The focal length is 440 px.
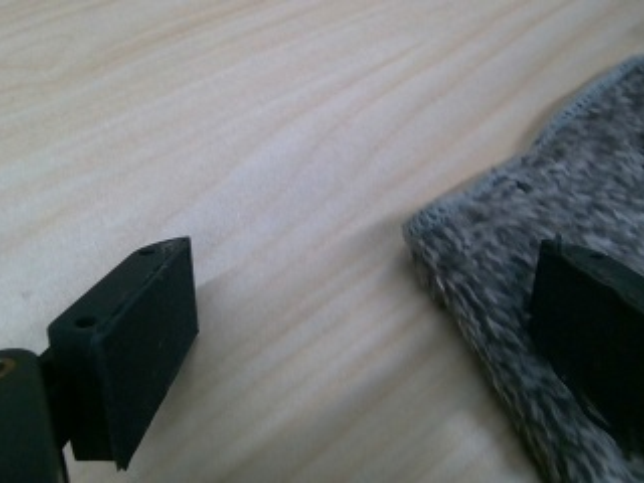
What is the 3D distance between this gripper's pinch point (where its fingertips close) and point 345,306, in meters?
0.011

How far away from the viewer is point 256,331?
106mm

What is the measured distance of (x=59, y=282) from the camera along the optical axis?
104 millimetres

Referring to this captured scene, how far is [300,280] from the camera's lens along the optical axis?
0.112 metres

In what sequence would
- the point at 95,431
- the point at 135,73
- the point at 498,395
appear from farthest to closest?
the point at 135,73 > the point at 498,395 > the point at 95,431

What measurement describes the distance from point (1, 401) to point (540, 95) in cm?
16.2

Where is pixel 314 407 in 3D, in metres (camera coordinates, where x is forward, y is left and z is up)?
(0.101, 0.002, -0.039)

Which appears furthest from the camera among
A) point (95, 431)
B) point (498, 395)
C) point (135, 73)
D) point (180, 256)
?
point (135, 73)

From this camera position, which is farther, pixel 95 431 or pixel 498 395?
pixel 498 395

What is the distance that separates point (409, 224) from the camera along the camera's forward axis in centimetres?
10.0

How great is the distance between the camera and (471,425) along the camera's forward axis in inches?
4.10

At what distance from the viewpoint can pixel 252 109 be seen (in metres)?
0.129

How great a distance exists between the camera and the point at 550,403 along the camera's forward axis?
3.46 inches

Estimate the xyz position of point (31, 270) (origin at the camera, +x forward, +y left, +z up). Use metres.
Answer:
(0.104, 0.069, -0.007)

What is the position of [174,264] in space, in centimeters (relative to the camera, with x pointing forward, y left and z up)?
(8.0, 2.7, -0.4)

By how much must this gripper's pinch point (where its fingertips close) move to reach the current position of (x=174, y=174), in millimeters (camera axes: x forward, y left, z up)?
(5, 51, 26)

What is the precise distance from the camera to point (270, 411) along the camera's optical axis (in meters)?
0.100

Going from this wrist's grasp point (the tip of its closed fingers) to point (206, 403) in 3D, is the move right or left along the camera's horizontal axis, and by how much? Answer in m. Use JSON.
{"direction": "left", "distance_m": 0.037}

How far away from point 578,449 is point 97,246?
116 millimetres

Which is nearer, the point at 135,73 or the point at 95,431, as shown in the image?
the point at 95,431

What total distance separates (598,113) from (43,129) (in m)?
0.160

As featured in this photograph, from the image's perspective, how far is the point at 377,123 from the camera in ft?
0.438

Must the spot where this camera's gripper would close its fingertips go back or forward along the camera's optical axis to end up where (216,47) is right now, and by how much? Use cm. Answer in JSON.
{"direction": "forward", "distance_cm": 2.3}

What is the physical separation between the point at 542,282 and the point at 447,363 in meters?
0.033

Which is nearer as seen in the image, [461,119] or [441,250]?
[441,250]

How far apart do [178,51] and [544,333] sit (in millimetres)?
127

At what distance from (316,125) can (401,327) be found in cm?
6.3
